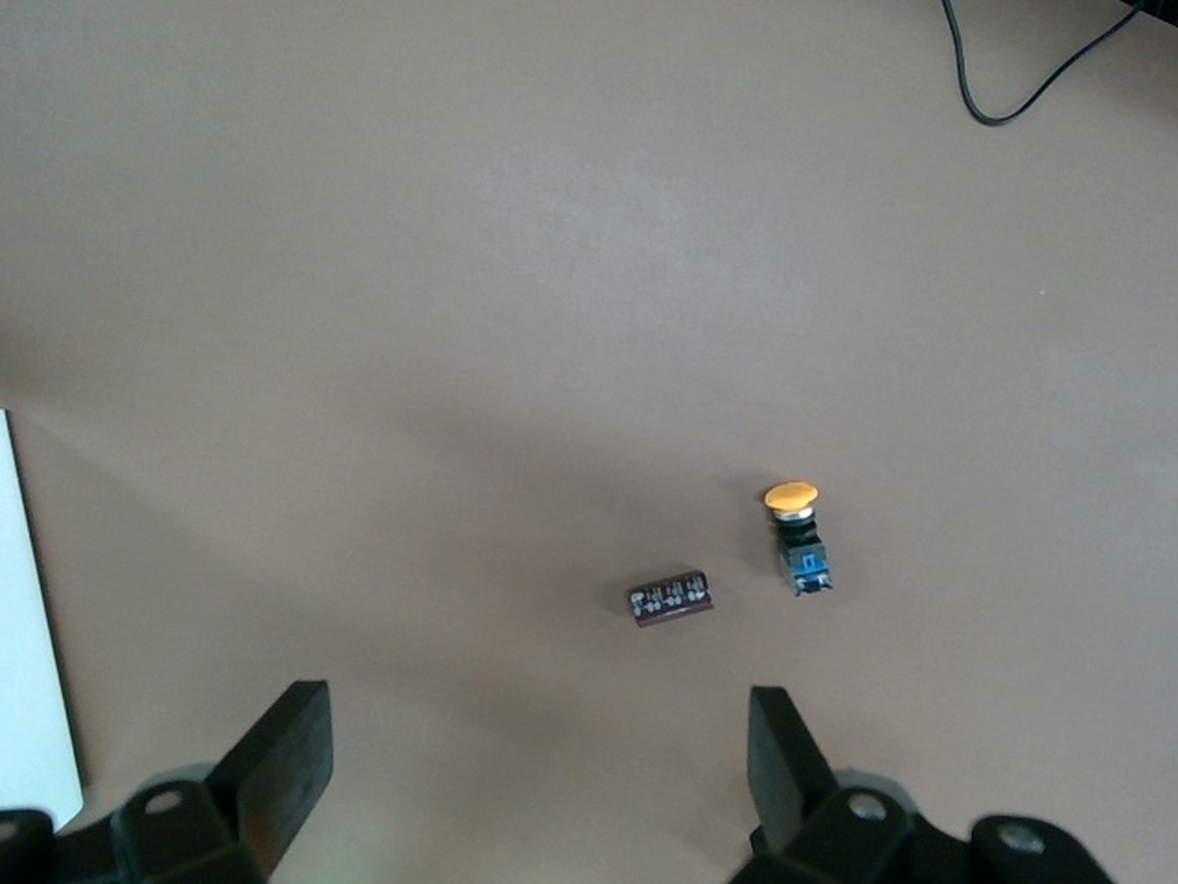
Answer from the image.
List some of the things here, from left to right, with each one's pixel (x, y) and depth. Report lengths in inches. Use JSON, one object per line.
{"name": "white panel", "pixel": [37, 759], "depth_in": 22.3}
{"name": "blue potentiometer with yellow knob", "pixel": [805, 566], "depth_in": 20.9}

